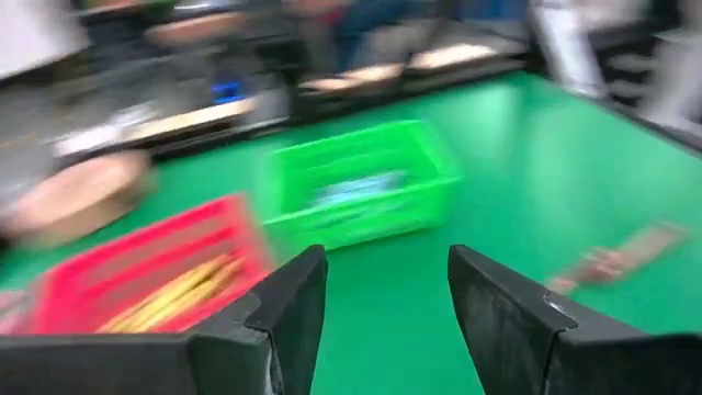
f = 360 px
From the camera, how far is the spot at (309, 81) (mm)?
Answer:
506mm.
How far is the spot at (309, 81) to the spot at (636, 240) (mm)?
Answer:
417mm.
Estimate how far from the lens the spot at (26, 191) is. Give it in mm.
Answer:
386mm.
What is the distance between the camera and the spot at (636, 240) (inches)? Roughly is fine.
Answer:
11in.
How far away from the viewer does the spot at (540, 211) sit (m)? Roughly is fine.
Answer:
0.31m.
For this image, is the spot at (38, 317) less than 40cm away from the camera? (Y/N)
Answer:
Y.
